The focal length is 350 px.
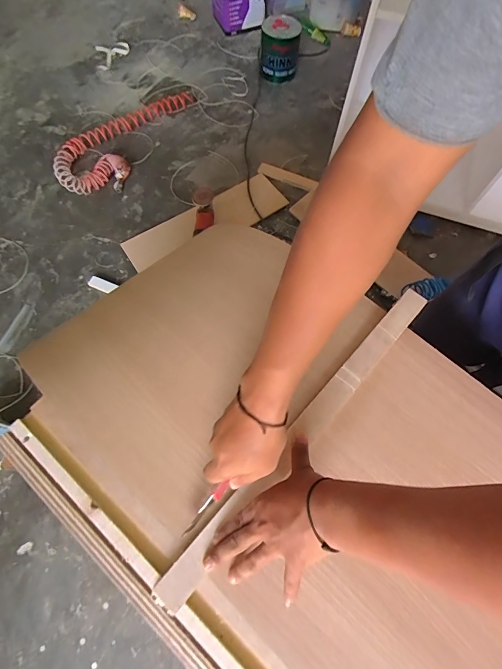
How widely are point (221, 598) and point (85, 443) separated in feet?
0.80

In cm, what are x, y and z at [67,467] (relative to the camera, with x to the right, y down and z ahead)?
(-23.2, 16.8, 44.0)

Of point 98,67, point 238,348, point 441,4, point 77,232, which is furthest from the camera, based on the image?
point 98,67

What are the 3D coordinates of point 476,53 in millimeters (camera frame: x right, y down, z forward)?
(124, -154, 191)

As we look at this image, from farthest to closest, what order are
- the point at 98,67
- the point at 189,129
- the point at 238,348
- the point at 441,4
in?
1. the point at 98,67
2. the point at 189,129
3. the point at 238,348
4. the point at 441,4

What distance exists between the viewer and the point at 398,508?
0.790ft

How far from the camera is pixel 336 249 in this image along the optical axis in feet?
0.92

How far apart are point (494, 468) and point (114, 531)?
47.8 cm

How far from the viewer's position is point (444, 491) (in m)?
0.24

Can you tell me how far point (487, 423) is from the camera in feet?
1.54

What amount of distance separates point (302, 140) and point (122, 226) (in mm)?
909

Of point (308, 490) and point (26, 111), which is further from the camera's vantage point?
point (26, 111)

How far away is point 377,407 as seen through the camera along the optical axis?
1.571ft

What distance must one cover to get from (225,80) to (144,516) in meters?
2.05

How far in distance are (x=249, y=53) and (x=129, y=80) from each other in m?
0.67

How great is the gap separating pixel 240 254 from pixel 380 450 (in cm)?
38.2

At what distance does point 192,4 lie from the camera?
7.003ft

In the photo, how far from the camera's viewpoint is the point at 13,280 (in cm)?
133.4

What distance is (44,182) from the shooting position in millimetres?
1518

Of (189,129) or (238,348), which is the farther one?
(189,129)

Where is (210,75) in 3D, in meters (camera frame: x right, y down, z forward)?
(-0.209, -1.331, 1.788)

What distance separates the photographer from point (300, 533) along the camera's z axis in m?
0.34

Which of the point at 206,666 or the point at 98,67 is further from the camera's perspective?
the point at 98,67
